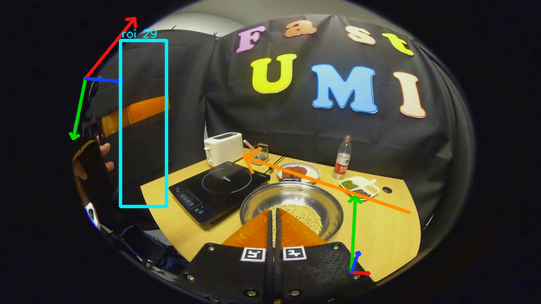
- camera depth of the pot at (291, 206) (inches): 15.7
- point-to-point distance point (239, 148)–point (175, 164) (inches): 32.9
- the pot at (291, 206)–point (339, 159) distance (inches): 13.1
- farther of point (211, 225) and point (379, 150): point (379, 150)
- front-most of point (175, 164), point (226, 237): point (226, 237)
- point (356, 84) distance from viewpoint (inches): 19.7
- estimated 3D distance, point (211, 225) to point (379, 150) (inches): 31.5
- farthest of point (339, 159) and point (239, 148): point (239, 148)
